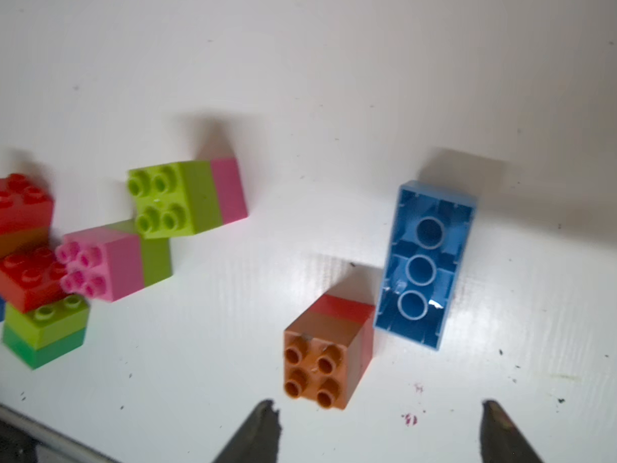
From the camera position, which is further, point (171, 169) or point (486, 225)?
point (171, 169)

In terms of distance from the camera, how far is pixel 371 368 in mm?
185

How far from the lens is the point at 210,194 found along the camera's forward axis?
180 mm

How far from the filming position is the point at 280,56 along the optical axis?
170mm

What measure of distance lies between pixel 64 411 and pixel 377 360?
284 millimetres

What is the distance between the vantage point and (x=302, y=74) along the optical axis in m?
0.167

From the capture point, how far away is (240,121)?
0.189 meters

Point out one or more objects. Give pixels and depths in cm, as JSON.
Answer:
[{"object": "long blue brick", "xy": [425, 265], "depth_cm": 13.3}]

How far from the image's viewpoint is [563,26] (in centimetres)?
11.4

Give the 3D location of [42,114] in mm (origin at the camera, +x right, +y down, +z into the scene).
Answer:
(-163, -69, 254)

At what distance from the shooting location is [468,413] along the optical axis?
164 millimetres

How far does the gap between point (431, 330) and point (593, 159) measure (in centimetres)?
9.4

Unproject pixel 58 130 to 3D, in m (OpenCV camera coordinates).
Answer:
(-0.153, -0.059, 0.251)

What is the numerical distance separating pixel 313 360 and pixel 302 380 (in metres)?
0.012

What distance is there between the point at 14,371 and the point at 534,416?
402 mm

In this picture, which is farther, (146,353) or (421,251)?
(146,353)

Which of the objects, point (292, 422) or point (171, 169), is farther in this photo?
point (292, 422)

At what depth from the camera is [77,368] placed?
305mm
